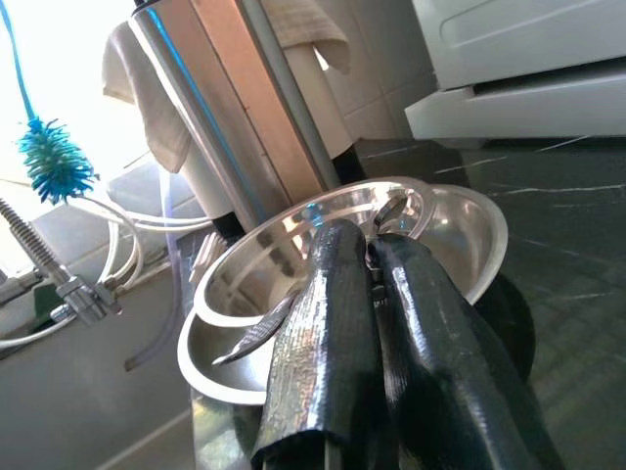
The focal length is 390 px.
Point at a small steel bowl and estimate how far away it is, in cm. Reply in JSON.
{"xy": [264, 266], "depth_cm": 27.2}
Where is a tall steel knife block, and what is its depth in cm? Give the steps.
Location: (213, 51)
Edges: (184, 122), (289, 69)
Span in pixels = sqrt((289 - 184)^2 + (122 - 69)^2) = 118 px
Physical span ≈ 10.7 cm
Distance from the camera = focal length * physical span / span in pixels = 390 * 10.7 / 118 = 35.4 cm
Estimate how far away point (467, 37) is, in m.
0.43
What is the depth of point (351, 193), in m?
0.29
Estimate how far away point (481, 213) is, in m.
0.20
